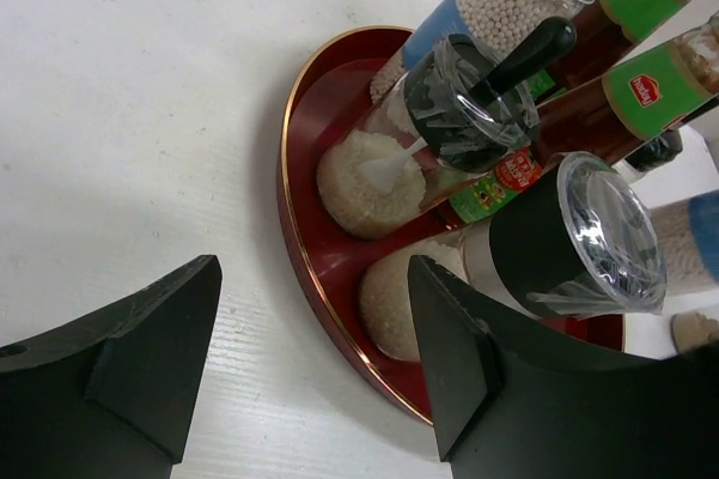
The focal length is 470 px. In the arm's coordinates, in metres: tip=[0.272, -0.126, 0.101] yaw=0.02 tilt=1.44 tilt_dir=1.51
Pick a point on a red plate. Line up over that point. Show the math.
Red plate: pixel (329, 98)
Spot straight below the gripper: (214, 333)
Error right in the picture ≈ 0.054 m
Error up in the picture ≈ 0.164 m
Picture right, in the arm's axes = (cos(yaw), sin(yaw)) = (cos(0.02), sin(0.02)) = (1.000, 0.020)
Picture up, in the arm's axes = (-sin(yaw), cos(yaw)) = (-0.020, 1.000)
Move = error right × picture right + error up × picture up = 0.054 × (1.000, 0.020) + 0.164 × (-0.020, 1.000) = (0.051, 0.165) m
New position = tip + move = (0.272, -0.126) + (0.051, 0.165) = (0.323, 0.039) m
Distance to move = √(0.051² + 0.165²) = 0.173 m
Lined up before moving (within 0.02 m)? 0.173 ≥ 0.02, so no
